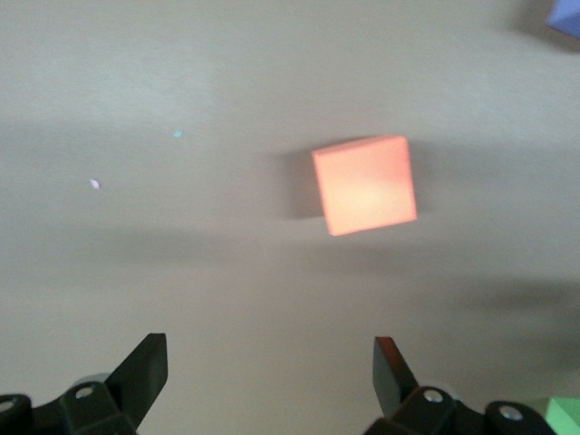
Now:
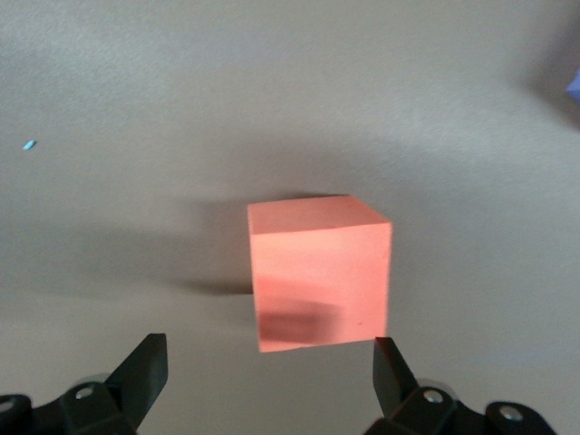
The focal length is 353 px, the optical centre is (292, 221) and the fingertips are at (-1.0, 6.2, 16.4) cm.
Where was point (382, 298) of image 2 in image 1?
[408, 190]
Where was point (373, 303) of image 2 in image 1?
[402, 195]
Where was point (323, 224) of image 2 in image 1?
[359, 144]
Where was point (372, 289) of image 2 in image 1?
[399, 184]
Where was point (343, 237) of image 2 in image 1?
[374, 150]
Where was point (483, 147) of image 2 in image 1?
[484, 81]
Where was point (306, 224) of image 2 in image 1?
[349, 146]
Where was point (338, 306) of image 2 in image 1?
[379, 198]
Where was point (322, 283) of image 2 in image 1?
[366, 182]
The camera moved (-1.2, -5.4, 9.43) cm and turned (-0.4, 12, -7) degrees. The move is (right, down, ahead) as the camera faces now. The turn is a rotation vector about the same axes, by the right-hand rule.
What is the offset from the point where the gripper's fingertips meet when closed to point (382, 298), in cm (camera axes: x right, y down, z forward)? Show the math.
Same point in image 1: (408, 190)
Lens distortion: small
With the camera's turn undone = (408, 190) rotated by (0.4, -12, 7) degrees = (333, 198)
Parallax in y = 198 - 298 = -100 px
Pixels from centre = 198 - 221 = -23 px
Depth = (focal length * move down - pixels from centre * move ahead) / parallax = (353 * (-5.4) - (-23) * 9.43) / (-100) = (-1906.2 - (-216.89)) / (-100) = -1689.31 / (-100) = 16.9 cm
Right of the camera = (x - centre x) * depth / focal length = (382 - 292) * 16.9 / 353 = 4.3 cm
Down from the camera = (y - centre y) * depth / focal length = (298 - 221) * 16.9 / 353 = 3.7 cm
From the fingertips = (right, down, depth) - fingertips = (4.3, 3.7, 16.9) - (-1.0, 6.2, 16.4) = (5.3, -2.5, 0.5) cm
If I closed now, would that point be between the fingertips? no
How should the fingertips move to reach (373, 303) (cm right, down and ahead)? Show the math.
Same point in image 1: (402, 195)
Lens distortion: small
With the camera's turn undone = (402, 195) rotated by (0.4, -12, 7) degrees = (327, 202)
Parallax in y = 202 - 303 = -101 px
Pixels from centre = 202 - 221 = -19 px
Depth = (focal length * move down - pixels from centre * move ahead) / parallax = (353 * (-5.4) - (-19) * 9.43) / (-101) = (-1906.2 - (-179.17)) / (-101) = -1727.03 / (-101) = 17.1 cm
Right of the camera = (x - centre x) * depth / focal length = (373 - 292) * 17.1 / 353 = 3.9 cm
Down from the camera = (y - centre y) * depth / focal length = (303 - 221) * 17.1 / 353 = 4.0 cm
From the fingertips = (right, down, depth) - fingertips = (3.9, 4.0, 17.1) - (-1.0, 6.2, 16.4) = (4.9, -2.2, 0.7) cm
If I closed now, would that point be between the fingertips? no
